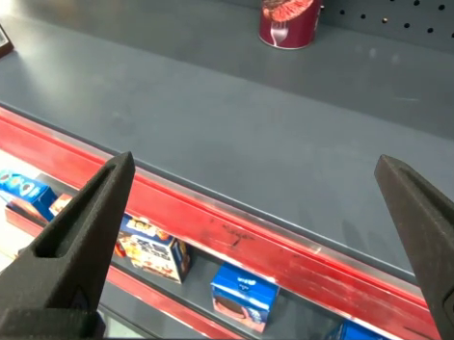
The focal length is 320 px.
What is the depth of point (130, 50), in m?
0.36
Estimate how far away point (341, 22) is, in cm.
39.5
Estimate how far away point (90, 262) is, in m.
0.08
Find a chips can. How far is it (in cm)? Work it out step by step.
Pixel: (289, 22)
Endpoints: (259, 24), (317, 24)
Apparent size = 317 − 259 = 58 px
Real size ≈ 6.5 cm
Depth = focal length × real size ÷ apparent size = 320 × 6.5 ÷ 58 = 35.9 cm
